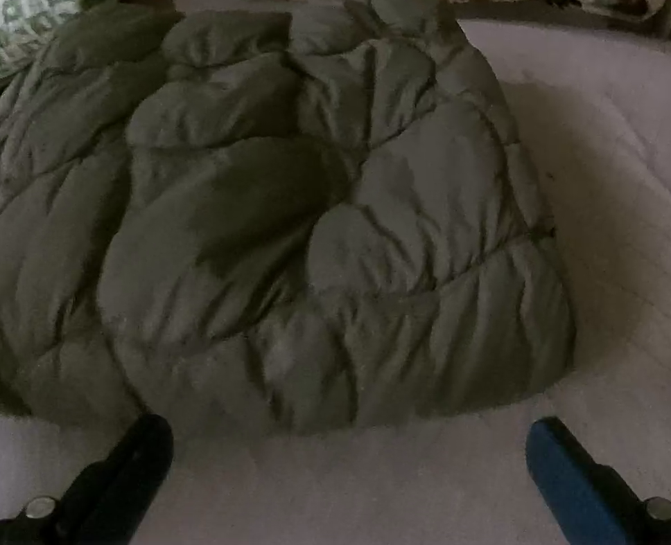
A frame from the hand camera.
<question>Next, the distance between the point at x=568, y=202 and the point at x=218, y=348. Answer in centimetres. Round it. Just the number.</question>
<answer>26</answer>
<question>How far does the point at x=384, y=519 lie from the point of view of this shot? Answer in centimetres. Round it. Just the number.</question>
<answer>19</answer>
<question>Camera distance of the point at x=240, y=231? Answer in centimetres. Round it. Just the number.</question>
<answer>17</answer>
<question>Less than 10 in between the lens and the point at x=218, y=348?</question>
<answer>Yes.</answer>
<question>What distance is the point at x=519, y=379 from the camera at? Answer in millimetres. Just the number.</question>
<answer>163</answer>
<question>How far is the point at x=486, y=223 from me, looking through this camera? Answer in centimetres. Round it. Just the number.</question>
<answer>16</answer>
